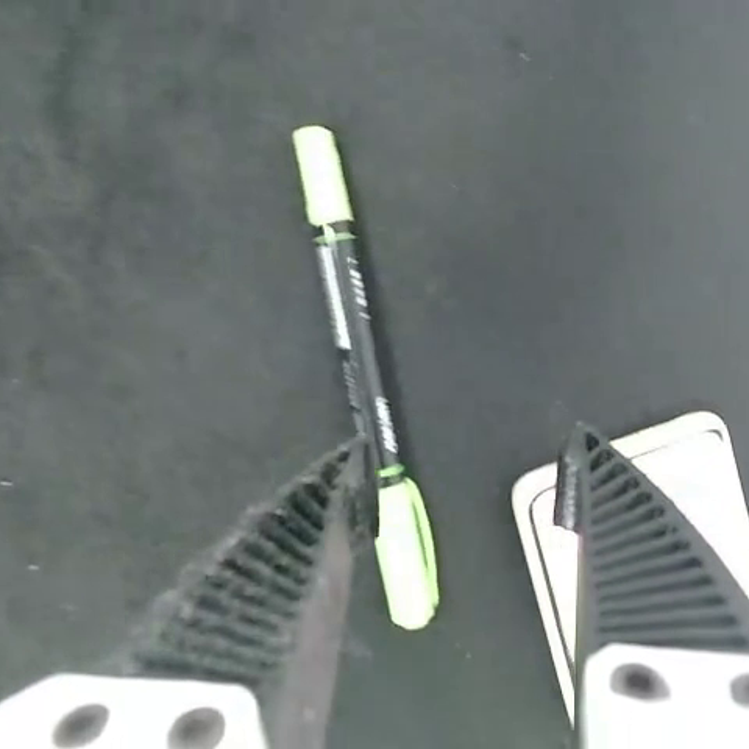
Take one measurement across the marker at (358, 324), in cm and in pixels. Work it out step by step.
Physical span ≈ 14.2 cm
Edges: (318, 127), (421, 625)
Span in pixels = √((421 − 318)² + (625 − 127)²) = 509 px
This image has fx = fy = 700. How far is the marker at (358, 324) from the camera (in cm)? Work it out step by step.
Depth = focal length × physical span / span in pixels = 700 × 14.2 / 509 = 19.5 cm
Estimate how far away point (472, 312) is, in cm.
21.2
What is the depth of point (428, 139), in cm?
20.8
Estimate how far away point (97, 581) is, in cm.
18.4
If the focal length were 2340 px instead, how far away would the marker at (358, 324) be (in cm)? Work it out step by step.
Depth = focal length × physical span / span in pixels = 2340 × 14.2 / 509 = 65.3 cm
